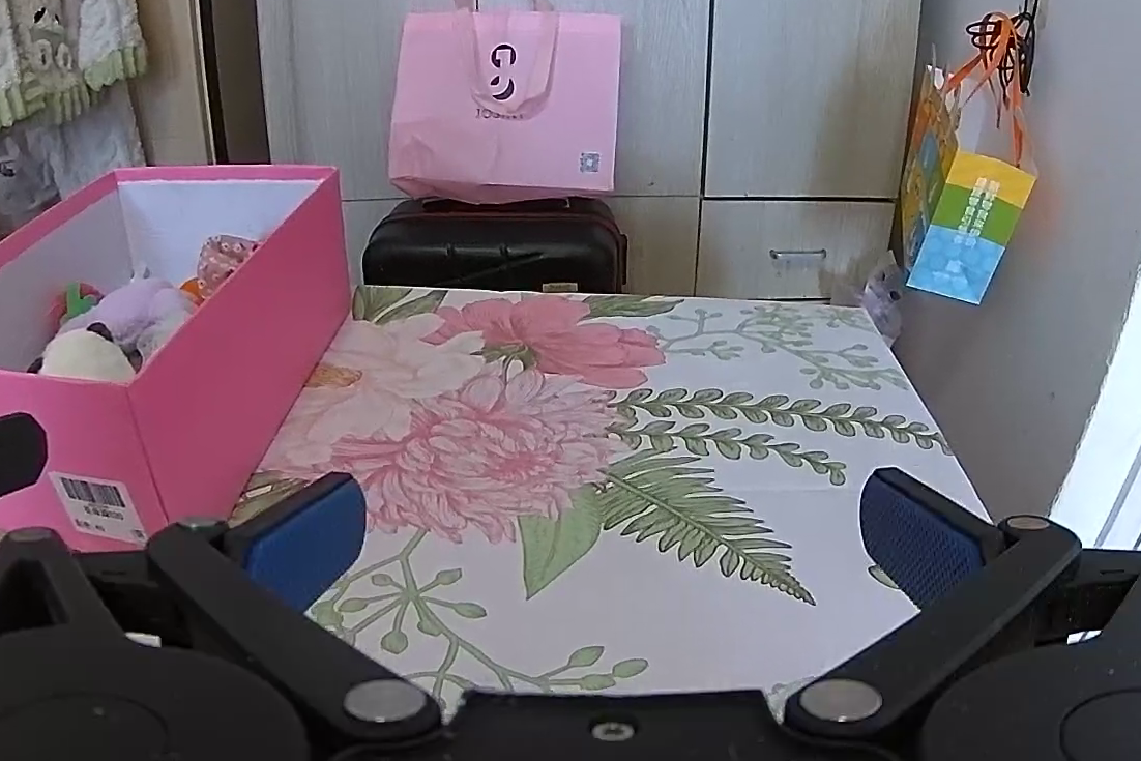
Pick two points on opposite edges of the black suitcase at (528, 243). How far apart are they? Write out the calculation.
Real size ≈ 35.7 cm
Endpoints: (369, 238), (626, 247)
Apparent size = sqrt((626 - 369)^2 + (247 - 238)^2) = 257 px
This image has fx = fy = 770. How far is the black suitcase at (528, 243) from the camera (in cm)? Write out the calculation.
Distance = focal length * real size / apparent size = 770 * 35.7 / 257 = 107.0 cm
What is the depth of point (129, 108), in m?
1.157
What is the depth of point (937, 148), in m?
0.861
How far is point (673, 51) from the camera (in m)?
1.123
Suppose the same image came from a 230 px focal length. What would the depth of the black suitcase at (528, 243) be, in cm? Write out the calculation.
Distance = focal length * real size / apparent size = 230 * 35.7 / 257 = 31.9 cm
